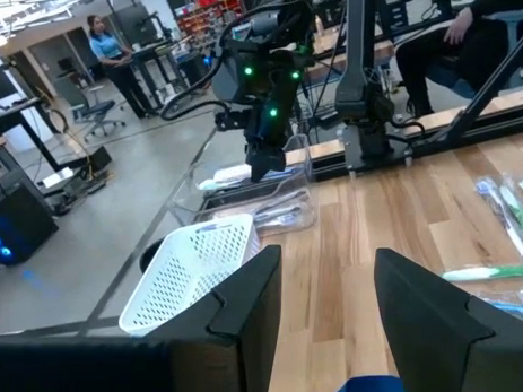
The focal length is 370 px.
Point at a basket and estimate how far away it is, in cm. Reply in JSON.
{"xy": [202, 252], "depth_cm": 58.8}
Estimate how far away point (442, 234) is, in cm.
50.6
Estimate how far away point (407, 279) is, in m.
0.083
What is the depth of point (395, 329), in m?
0.090
